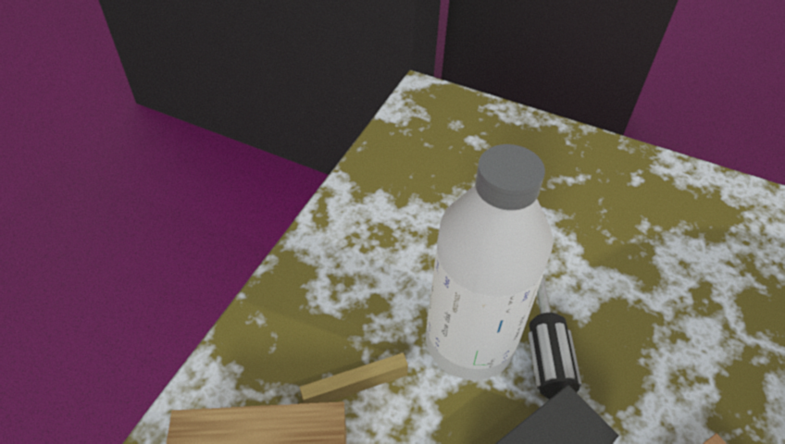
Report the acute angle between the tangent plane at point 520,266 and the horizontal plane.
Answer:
63°
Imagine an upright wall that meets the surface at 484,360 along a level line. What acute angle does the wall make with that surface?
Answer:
0°
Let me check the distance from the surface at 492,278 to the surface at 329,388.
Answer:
125 mm
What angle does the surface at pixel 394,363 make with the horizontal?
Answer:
1°
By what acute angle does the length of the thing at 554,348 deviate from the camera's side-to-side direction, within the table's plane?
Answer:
90°
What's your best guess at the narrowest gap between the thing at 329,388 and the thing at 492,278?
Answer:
19 mm
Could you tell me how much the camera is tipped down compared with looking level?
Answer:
50°
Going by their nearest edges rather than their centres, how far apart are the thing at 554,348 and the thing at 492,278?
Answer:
6 mm
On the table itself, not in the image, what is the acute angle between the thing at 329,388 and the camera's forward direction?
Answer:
68°
